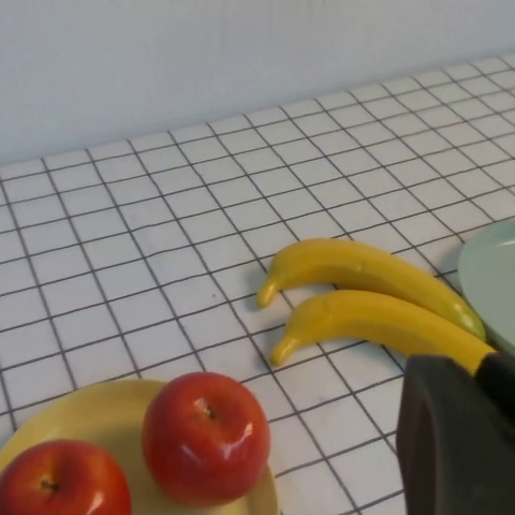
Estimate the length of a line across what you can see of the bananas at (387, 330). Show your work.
True size ≈ 13.7 cm
Edge pixels: (285, 327), (471, 334)
Size in the image = √((471 - 285)² + (334 - 327)²) = 186 px
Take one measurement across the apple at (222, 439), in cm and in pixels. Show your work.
True size ≈ 7.7 cm
Edge pixels: (142, 439), (269, 439)
Size in the image = 269 - 142 = 127 px
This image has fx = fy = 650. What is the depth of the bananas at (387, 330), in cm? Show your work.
Distance from the camera = focal length × true size / size in the image = 650 × 13.7 / 186 = 47.9 cm
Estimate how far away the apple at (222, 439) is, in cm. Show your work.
Distance from the camera = focal length × true size / size in the image = 650 × 7.7 / 127 = 39.4 cm
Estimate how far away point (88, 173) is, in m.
0.688
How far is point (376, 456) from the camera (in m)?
0.450
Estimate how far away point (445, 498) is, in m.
0.071
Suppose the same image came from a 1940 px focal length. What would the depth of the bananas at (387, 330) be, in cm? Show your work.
Distance from the camera = focal length × true size / size in the image = 1940 × 13.7 / 186 = 142.9 cm
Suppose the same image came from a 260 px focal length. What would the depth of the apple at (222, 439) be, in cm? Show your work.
Distance from the camera = focal length × true size / size in the image = 260 × 7.7 / 127 = 15.8 cm
